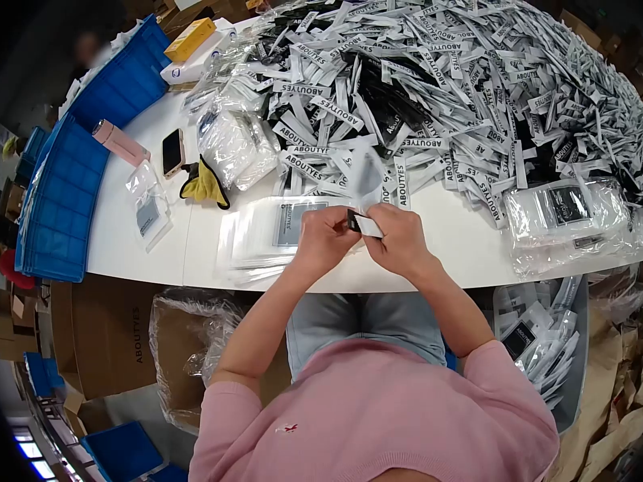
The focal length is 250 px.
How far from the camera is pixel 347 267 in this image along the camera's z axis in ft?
1.478

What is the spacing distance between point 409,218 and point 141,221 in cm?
66.5

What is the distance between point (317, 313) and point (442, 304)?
0.330m

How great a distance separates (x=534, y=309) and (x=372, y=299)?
0.481 meters

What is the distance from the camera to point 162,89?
2.395 feet

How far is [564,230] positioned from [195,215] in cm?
81.7

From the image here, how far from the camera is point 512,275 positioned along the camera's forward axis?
388mm

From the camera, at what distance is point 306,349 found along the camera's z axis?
54.2 centimetres

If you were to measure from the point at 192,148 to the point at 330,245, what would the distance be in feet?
1.879

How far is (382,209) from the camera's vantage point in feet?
0.976

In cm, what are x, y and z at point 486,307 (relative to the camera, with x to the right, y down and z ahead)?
(41.8, 17.2, 51.1)

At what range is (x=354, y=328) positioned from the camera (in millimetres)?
575

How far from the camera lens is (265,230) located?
1.562 ft

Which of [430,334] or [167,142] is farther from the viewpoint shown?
[167,142]

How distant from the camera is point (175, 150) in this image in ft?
2.206

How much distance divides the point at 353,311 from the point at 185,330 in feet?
2.017

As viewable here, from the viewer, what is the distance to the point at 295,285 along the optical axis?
315mm

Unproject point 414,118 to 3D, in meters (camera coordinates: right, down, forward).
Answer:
(0.190, -0.257, 0.442)

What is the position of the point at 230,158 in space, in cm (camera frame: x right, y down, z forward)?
(-19.5, -17.2, 47.6)
